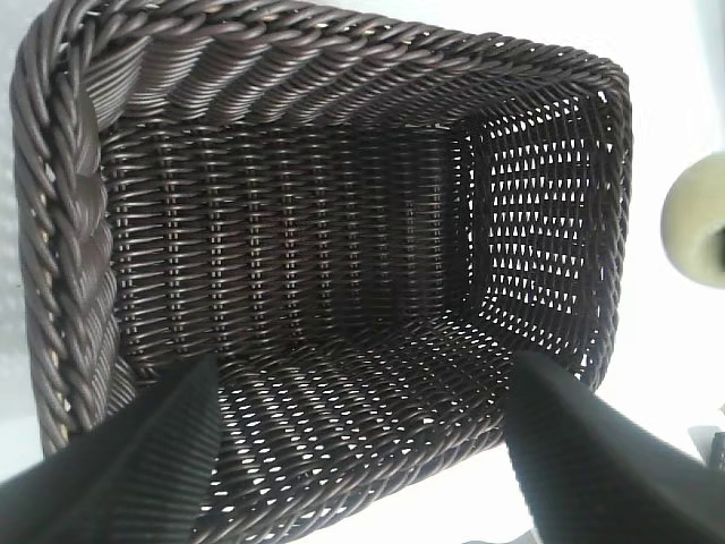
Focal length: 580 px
Point (298, 215) — depth? It's roughly 30.7 centimetres from the lens.
Is point (239, 511) farther from the camera than point (363, 176), or is it the other way around? It would be point (363, 176).
For this image, determine the depth of point (564, 302). Close to 32.5 centimetres.
Determine whether point (61, 371) is located at a distance greater than 40 centimetres from the camera. Write 1 for yes and 0 for no. 0
